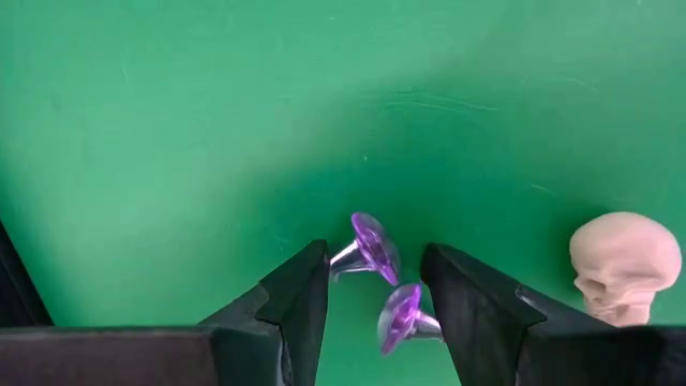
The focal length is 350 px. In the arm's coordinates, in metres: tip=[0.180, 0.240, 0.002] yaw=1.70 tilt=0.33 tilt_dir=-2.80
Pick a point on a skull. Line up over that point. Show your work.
Skull: at (621, 263)
Spot straight below the gripper: (378, 257)
Gap right in the picture ≈ 0.063 m
Gap up in the picture ≈ 0.002 m
Picture right, in the arm's axes = (cos(yaw), sin(yaw)) = (cos(1.70), sin(1.70)) = (-0.129, 0.992)
Picture up, in the arm's axes = (-sin(yaw), cos(yaw)) = (-0.992, -0.129)
Move = gap right · picture right + gap up · picture up = 0.063 · (-0.129, 0.992) + 0.002 · (-0.992, -0.129) = (-0.010, 0.062) m
Target = tip + move = (0.180, 0.240) + (-0.010, 0.062) = (0.170, 0.302) m
Distance to move = √((-0.010)² + 0.062²) = 0.063 m
Lined up before moving (within 0.02 m)? 0.063 ≥ 0.02, so no
